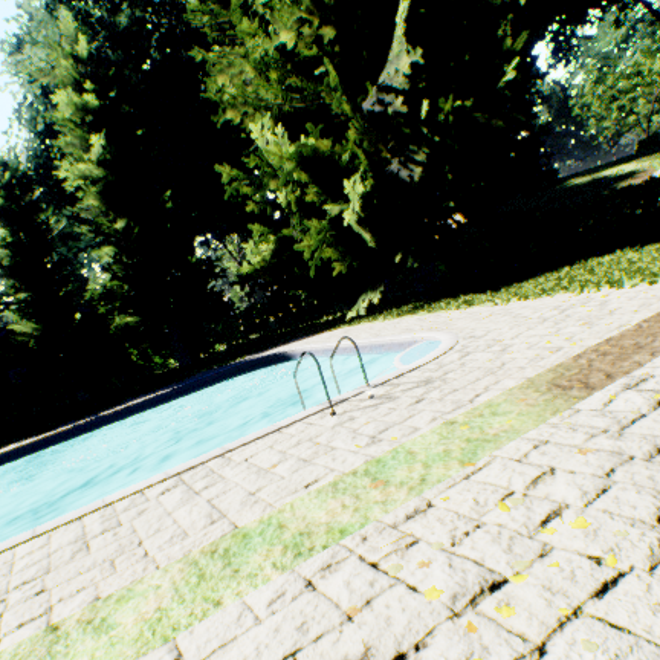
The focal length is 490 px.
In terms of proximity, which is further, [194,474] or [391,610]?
[194,474]

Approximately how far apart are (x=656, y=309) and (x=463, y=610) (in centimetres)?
662

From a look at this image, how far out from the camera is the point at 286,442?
6.13m

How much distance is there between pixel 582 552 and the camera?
2.64 metres

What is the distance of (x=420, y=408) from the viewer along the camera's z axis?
595 centimetres

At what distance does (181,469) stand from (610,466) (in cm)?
474

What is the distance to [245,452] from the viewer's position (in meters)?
6.17

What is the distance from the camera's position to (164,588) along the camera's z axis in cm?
332

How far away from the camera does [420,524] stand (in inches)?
131

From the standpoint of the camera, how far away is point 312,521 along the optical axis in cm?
379

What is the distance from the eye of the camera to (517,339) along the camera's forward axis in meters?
8.15

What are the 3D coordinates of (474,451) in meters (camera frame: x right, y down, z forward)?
(1.23, 1.08, 4.32)

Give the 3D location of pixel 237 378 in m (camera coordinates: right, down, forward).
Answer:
(-3.31, 1.77, 16.93)

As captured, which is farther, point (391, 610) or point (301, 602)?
point (301, 602)

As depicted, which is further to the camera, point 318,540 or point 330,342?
point 330,342

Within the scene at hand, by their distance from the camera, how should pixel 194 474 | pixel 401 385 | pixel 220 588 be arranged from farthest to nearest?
pixel 401 385 → pixel 194 474 → pixel 220 588

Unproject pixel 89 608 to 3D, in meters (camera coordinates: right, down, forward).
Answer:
(-1.81, 2.10, 3.30)

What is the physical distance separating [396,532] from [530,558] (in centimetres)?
89

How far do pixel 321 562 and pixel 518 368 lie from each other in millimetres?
4236

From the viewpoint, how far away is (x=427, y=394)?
6472 mm

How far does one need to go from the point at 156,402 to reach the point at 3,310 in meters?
9.92

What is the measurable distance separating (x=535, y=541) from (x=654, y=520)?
613mm

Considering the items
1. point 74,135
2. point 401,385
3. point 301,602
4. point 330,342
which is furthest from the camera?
point 74,135
